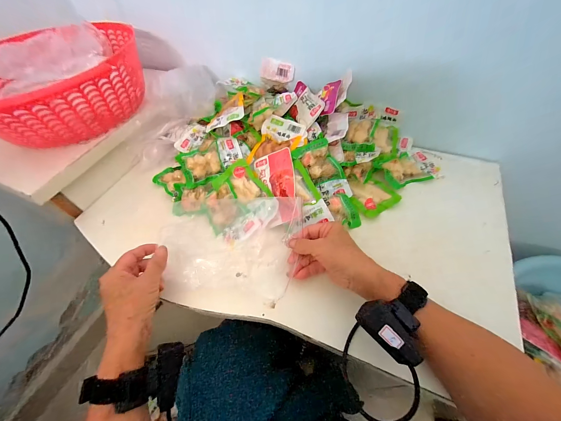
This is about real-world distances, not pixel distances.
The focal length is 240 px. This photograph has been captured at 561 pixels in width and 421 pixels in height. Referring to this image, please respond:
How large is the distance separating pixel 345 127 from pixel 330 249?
0.26 metres

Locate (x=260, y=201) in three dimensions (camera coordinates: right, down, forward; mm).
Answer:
(-37, -17, 438)

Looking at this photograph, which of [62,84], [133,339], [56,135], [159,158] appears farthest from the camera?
[159,158]

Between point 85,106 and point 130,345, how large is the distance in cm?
39.3

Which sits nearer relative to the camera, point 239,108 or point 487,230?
point 487,230

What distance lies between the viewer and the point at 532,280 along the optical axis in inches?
24.61

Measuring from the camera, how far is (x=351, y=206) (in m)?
0.43

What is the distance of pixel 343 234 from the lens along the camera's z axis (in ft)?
1.09

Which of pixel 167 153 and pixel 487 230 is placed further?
pixel 167 153

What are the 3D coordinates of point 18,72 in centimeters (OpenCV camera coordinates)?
(-45.2, -23.7, 41.6)

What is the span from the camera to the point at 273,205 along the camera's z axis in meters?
0.43

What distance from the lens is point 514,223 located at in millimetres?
627

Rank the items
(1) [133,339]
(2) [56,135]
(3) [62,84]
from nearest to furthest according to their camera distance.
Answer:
(1) [133,339], (3) [62,84], (2) [56,135]

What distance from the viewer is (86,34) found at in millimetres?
513

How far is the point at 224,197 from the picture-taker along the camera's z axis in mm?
443

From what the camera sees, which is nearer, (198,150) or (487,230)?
(487,230)

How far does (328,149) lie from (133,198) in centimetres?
41.4

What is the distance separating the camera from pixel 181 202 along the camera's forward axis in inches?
18.15

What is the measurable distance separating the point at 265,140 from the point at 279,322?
0.32 metres

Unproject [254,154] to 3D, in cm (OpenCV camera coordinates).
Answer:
(-5.2, -11.0, 47.4)

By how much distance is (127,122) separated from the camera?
491 mm

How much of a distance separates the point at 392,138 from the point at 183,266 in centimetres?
47.7

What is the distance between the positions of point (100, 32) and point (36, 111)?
0.28 m
